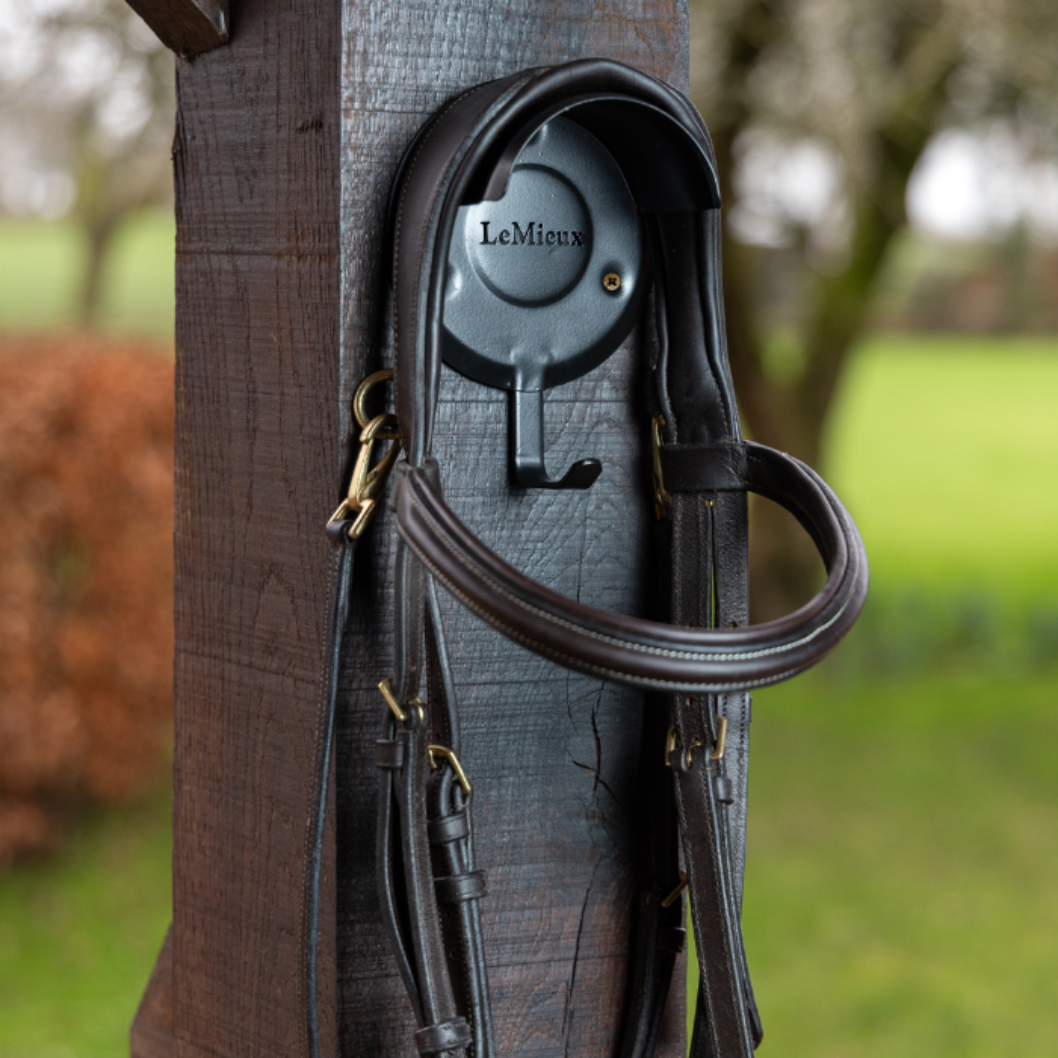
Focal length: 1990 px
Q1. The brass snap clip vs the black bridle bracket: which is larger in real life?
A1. black bridle bracket

